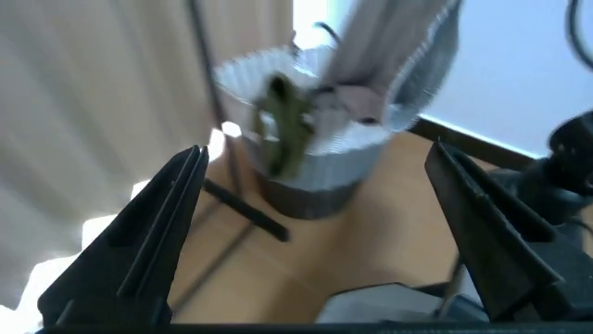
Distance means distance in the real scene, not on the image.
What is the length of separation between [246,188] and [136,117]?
426mm

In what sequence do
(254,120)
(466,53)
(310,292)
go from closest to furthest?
(254,120), (310,292), (466,53)

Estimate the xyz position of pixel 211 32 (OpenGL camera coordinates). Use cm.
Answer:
(-27.0, 44.1, -100.2)

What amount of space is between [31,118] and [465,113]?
1425 mm

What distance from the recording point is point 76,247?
2.886 ft

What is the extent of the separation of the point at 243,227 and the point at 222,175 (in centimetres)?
24.5

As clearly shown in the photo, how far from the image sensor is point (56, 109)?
0.717 m

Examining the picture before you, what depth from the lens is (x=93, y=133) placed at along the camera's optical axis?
0.806m

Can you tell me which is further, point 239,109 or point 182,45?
point 182,45

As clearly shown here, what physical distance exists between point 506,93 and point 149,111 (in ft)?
4.083

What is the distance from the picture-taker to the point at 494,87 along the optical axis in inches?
43.87

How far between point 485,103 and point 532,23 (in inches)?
12.48

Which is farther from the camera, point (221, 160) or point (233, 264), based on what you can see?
point (221, 160)

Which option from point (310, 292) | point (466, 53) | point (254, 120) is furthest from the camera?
point (466, 53)

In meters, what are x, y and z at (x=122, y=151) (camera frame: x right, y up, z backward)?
(-0.511, 0.041, -0.902)

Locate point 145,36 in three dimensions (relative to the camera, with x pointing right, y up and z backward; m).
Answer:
(-0.405, 0.352, -0.822)

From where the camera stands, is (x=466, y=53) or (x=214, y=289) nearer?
(x=214, y=289)

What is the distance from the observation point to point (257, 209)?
3.423ft

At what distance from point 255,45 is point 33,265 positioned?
1.001m

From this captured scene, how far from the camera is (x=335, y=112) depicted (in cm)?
69.4

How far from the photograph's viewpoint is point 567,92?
3.193 ft

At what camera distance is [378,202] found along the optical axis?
42.04 inches

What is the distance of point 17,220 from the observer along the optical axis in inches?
29.05
